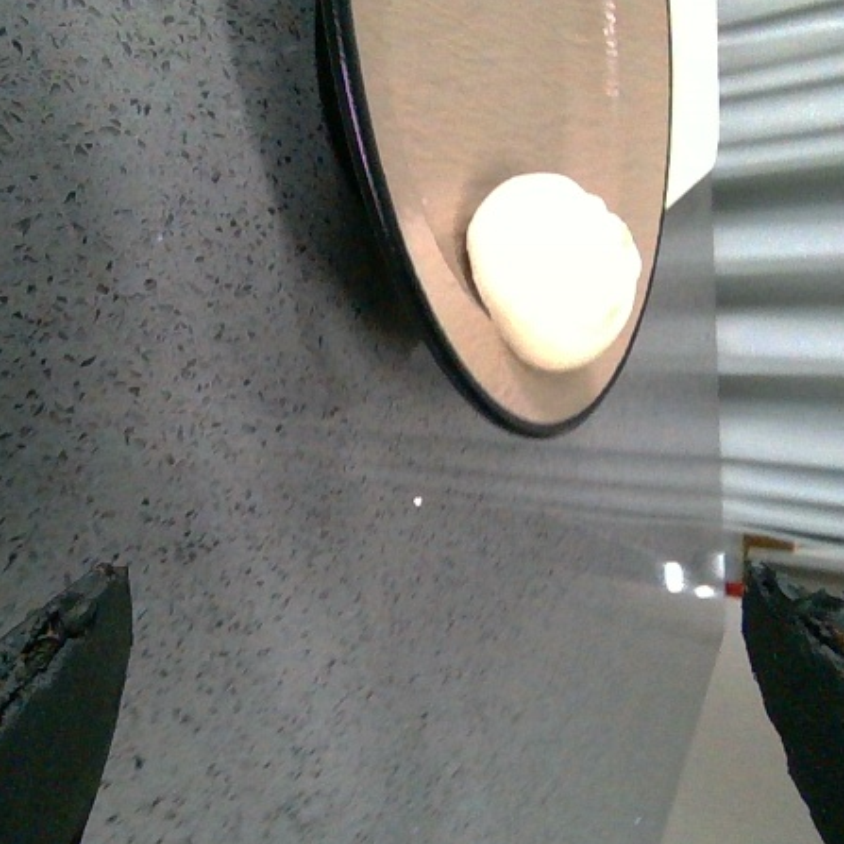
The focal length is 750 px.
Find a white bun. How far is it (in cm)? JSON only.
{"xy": [554, 270], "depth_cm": 19.8}
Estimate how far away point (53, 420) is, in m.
0.143
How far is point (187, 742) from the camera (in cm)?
17.5
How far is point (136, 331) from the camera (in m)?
0.157
